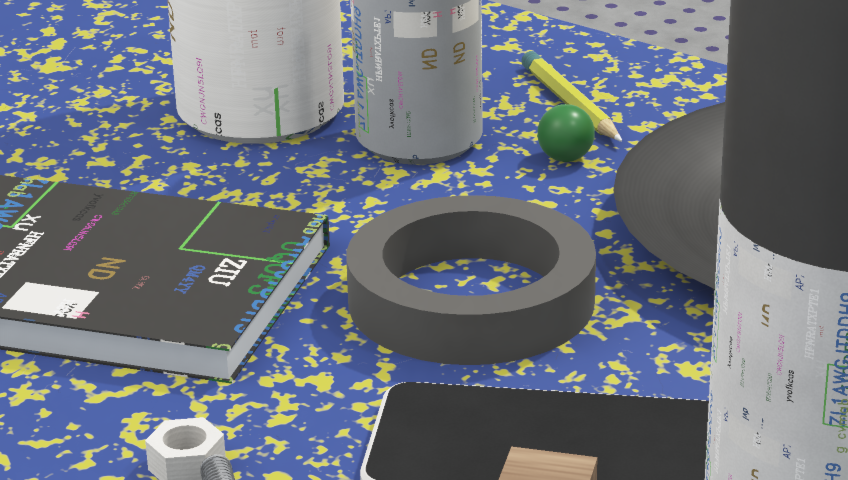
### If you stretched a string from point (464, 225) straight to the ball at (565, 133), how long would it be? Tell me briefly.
Going straight from point (464, 225) to the ball at (565, 133) covers 0.101m.

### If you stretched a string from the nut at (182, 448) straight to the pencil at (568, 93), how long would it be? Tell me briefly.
Going straight from the nut at (182, 448) to the pencil at (568, 93) covers 0.356m.

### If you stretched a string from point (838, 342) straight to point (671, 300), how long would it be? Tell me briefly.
Going straight from point (838, 342) to point (671, 300) covers 0.287m.

